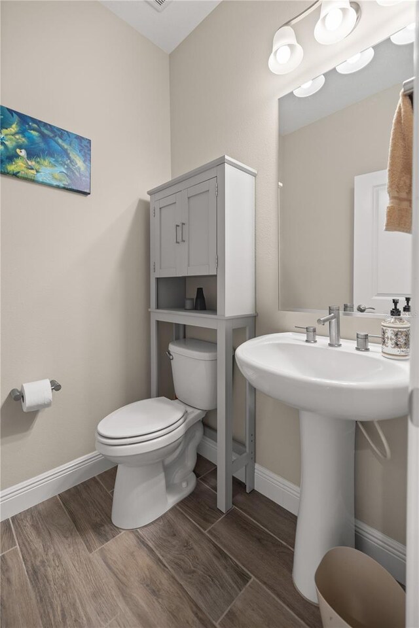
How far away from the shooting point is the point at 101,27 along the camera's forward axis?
1.66 meters

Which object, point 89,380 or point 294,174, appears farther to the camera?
point 89,380

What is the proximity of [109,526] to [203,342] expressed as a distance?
102 cm

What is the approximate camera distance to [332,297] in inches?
49.8

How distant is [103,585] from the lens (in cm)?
107

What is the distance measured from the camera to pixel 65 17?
1520mm

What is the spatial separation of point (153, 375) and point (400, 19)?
77.2 inches

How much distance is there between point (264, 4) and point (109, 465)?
2624mm

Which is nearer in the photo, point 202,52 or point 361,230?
point 361,230

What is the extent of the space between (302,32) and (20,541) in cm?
255

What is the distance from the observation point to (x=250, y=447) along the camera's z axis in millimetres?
1571

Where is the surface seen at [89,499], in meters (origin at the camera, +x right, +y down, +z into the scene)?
(-0.62, 0.96, 1.52)

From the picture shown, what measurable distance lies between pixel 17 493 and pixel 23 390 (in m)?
0.51

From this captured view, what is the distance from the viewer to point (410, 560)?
1.31ft

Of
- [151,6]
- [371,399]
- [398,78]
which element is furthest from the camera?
[151,6]

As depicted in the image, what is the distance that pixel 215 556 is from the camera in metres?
1.19

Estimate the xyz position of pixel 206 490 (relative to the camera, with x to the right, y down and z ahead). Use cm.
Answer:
(-2, 95, 158)

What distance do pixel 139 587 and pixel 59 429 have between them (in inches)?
32.9

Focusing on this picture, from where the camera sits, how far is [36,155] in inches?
56.1

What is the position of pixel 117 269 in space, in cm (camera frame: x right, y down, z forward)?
(-56, -27, 179)

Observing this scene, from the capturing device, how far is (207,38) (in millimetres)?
1752

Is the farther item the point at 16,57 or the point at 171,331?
the point at 171,331

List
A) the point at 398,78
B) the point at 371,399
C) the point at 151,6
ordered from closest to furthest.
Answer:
the point at 371,399 → the point at 398,78 → the point at 151,6
